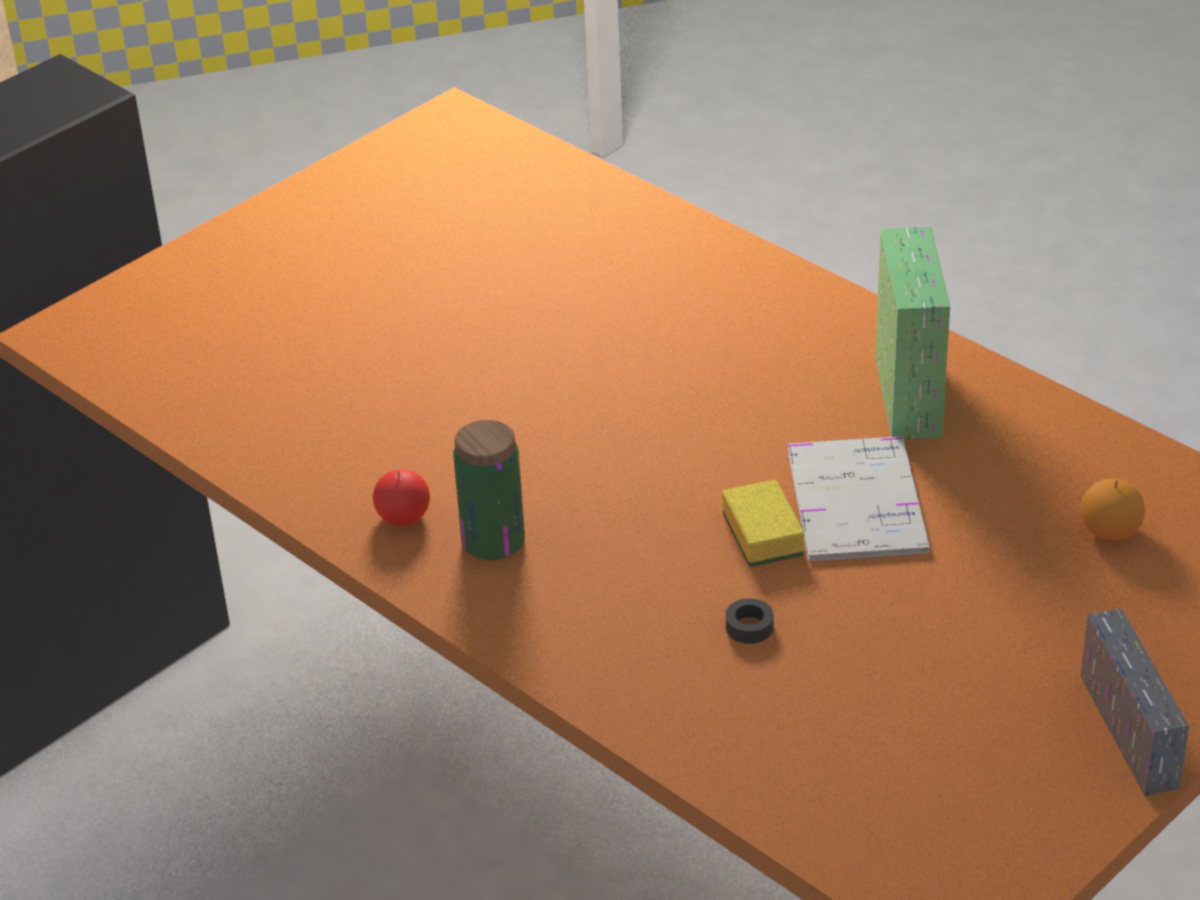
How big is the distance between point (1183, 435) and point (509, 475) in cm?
191.6

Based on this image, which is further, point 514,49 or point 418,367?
point 514,49

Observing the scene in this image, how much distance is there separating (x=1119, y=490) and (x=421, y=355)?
0.891 meters

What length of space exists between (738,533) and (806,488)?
0.394 feet

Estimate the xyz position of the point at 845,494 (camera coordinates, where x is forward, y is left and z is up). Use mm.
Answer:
(2867, -283, -51)

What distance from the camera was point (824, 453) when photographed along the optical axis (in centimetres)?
292.7

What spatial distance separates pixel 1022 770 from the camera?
2.534 metres

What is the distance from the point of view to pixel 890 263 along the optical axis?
2907mm

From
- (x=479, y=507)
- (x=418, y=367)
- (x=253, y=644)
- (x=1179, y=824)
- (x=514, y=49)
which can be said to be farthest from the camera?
(x=514, y=49)

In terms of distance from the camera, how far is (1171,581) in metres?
2.746

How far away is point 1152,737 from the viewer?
8.034 ft

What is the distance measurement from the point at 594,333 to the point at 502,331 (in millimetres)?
117

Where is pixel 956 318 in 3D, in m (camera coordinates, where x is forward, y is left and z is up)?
(4.596, -0.658, 0.243)

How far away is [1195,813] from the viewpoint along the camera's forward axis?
142.89 inches

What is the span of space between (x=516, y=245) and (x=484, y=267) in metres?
0.064

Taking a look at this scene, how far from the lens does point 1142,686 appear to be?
8.180 ft

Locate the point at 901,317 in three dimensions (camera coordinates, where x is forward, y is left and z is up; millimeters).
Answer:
(2843, -344, 151)

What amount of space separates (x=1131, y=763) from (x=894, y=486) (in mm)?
490

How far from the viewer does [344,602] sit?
4054mm

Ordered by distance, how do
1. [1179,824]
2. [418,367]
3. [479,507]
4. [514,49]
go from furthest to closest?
[514,49]
[1179,824]
[418,367]
[479,507]

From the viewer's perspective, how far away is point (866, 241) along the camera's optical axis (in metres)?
4.801

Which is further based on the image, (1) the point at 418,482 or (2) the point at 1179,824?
(2) the point at 1179,824
